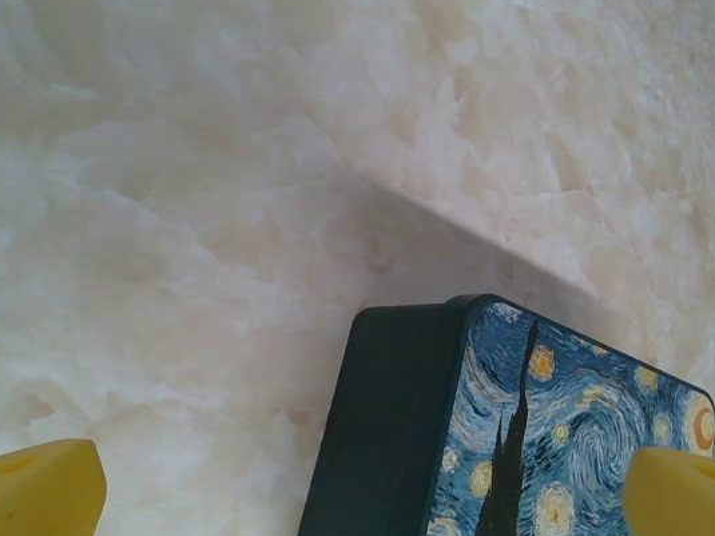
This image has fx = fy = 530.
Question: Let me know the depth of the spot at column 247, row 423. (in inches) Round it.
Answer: Maybe 8 in.

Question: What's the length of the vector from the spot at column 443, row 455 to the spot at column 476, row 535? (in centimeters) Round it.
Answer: About 3 cm apart.

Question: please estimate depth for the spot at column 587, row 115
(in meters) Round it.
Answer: Roughly 0.35 m.

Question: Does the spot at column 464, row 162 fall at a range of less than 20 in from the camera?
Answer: yes

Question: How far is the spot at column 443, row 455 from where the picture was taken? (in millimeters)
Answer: The depth is 161 mm.

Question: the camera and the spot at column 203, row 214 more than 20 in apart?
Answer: no

